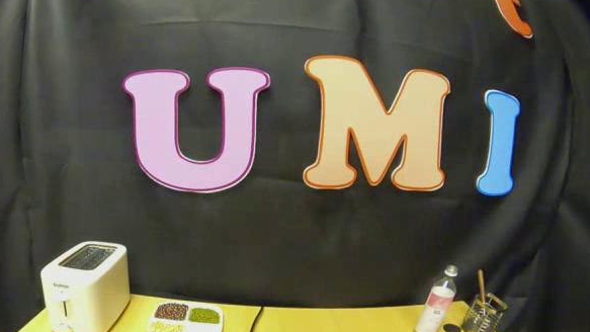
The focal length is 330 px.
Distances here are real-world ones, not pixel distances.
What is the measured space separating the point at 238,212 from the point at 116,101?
1.269 feet

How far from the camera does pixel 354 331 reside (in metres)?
0.61

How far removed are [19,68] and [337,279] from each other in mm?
1002

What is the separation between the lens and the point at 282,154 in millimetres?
673

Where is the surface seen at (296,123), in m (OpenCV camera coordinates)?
(0.006, -0.097, 0.670)

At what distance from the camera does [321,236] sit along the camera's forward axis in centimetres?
70.1

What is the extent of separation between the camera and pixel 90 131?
617 millimetres

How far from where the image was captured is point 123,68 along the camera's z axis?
621mm

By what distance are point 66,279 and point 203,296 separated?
35.0 cm

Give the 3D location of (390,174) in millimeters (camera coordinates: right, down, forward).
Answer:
(213, 14, 697)

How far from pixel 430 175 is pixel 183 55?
0.61m

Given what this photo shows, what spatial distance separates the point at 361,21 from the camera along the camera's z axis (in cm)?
66.3

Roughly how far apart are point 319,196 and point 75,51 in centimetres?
67.8

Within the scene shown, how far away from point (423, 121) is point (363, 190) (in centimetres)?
22.3

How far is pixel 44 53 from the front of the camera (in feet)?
1.91

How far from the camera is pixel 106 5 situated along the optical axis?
60.2 cm

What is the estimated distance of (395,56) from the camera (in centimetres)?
66.9

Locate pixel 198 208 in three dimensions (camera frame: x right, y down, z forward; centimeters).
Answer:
(-20.4, 10.1, 66.1)
